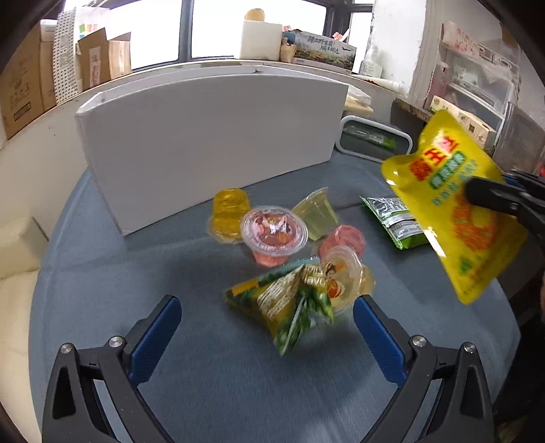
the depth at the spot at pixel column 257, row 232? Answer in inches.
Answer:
Its depth is about 5.6 inches.
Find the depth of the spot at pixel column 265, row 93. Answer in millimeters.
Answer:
It's about 156 millimeters away.
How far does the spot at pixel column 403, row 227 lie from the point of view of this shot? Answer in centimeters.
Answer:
I'd say 18.5 centimeters.
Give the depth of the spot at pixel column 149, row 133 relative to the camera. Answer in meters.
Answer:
Roughly 0.121 meters from the viewpoint.
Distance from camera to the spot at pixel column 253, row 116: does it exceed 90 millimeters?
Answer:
Yes
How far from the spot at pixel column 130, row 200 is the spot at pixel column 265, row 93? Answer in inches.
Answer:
Around 5.9 inches.
